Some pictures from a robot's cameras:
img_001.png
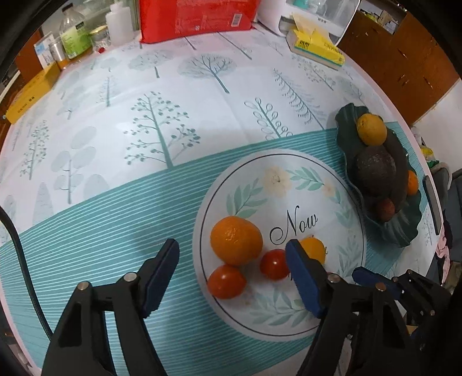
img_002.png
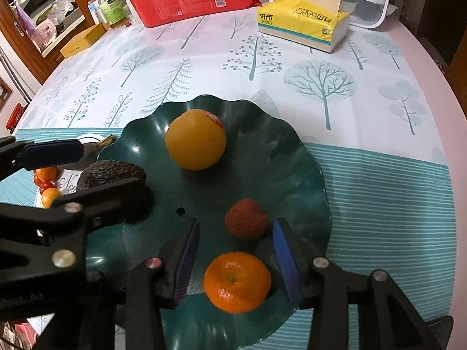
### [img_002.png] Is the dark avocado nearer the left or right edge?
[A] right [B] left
[B] left

